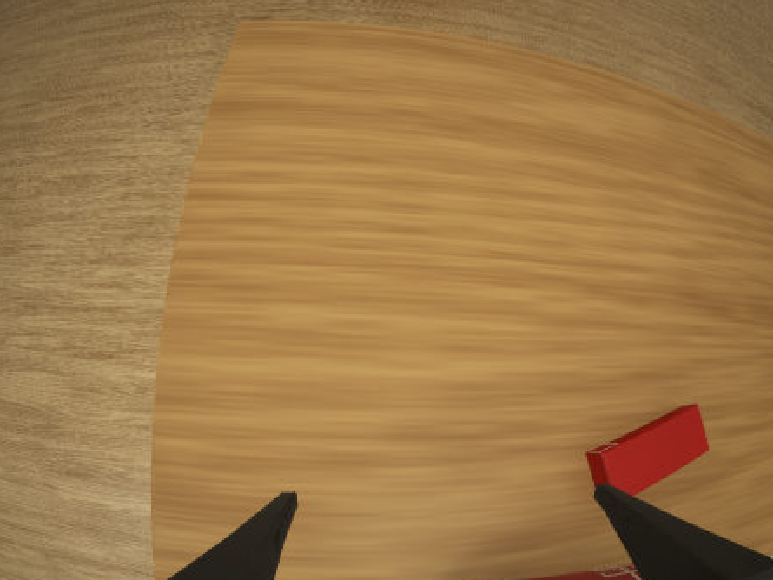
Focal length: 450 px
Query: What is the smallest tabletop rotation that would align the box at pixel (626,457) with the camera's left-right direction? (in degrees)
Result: 16 degrees
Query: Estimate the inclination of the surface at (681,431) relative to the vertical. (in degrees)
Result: 90 degrees
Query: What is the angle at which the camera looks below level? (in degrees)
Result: 69 degrees
